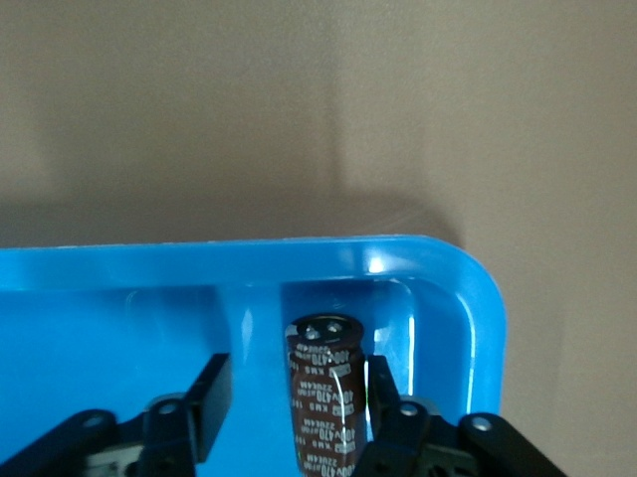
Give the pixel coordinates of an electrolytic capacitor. (324, 383)
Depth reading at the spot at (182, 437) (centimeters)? 9.5cm
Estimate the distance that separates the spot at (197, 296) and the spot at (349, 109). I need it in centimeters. 9.6cm
